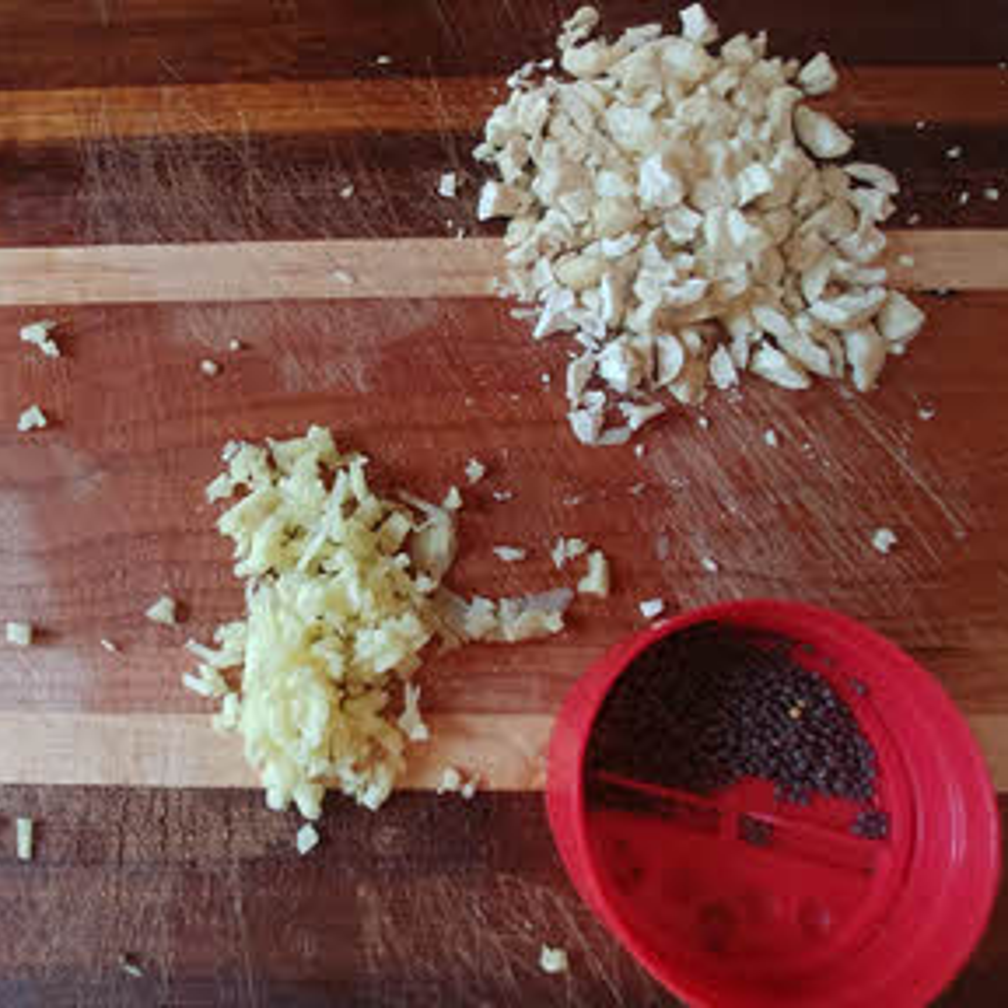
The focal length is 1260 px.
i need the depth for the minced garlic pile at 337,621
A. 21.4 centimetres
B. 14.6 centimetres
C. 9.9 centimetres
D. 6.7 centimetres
A. 21.4 centimetres
